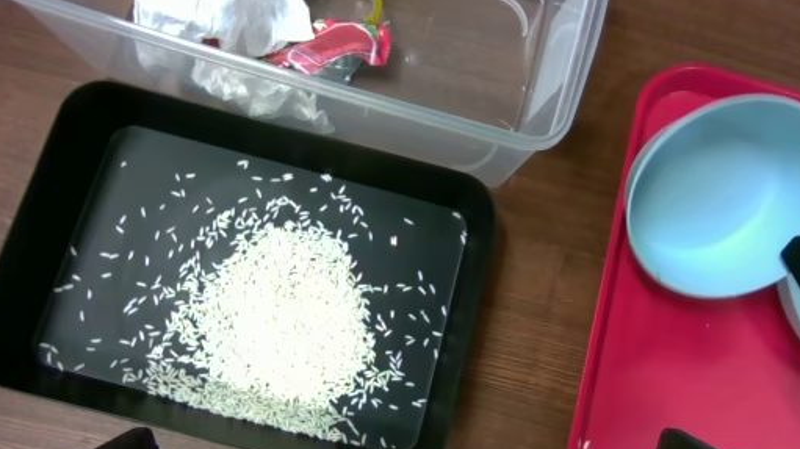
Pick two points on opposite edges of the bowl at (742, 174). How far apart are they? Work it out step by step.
True size ≈ 12.0 cm
Opposite edges: (695, 113), (778, 278)
Size in the image = √((778 − 695)² + (278 − 113)²) = 185 px
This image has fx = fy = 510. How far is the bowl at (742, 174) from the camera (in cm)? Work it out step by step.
Distance from the camera = focal length × true size ÷ size in the image = 510 × 12.0 ÷ 185 = 33.1 cm
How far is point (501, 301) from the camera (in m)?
0.34
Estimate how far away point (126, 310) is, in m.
0.32
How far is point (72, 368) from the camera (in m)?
0.32
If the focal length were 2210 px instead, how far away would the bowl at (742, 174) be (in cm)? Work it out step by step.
Distance from the camera = focal length × true size ÷ size in the image = 2210 × 12.0 ÷ 185 = 143.4 cm
